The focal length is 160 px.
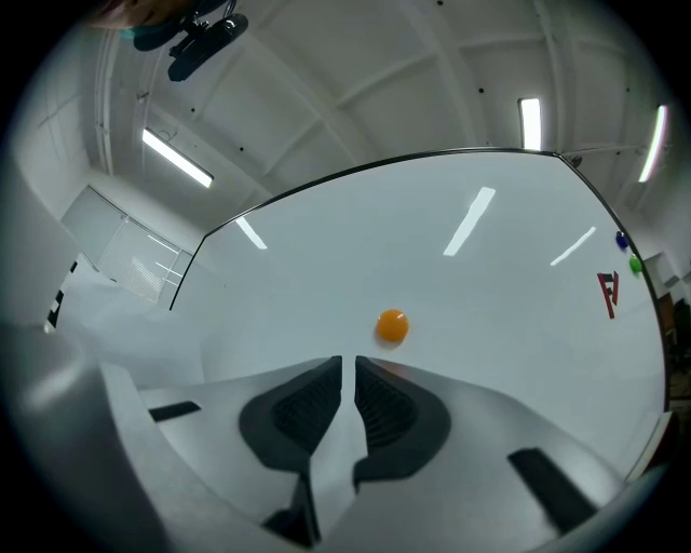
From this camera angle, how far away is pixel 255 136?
1.840m

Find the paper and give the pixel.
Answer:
(163, 347)

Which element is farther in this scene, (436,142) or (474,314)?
(436,142)

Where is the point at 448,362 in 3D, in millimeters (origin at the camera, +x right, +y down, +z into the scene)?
(85, 73, 115)

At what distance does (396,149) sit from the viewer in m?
2.025

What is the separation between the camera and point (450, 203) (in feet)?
0.646

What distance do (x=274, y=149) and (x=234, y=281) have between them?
9.175 ft

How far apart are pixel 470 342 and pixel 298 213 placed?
35.5cm

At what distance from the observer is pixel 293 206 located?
0.356 m

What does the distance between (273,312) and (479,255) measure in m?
0.267

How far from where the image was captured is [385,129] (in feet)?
5.835

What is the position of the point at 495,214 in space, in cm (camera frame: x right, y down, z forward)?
(19.3, -8.0, 16.3)

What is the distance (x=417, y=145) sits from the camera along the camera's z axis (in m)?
1.902

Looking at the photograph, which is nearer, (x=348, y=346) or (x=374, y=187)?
(x=348, y=346)

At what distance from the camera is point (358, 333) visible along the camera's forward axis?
0.517 feet

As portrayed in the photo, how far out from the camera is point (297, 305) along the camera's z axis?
20.4 centimetres

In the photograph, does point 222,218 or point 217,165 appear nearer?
point 217,165

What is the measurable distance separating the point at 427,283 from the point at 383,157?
2750 mm
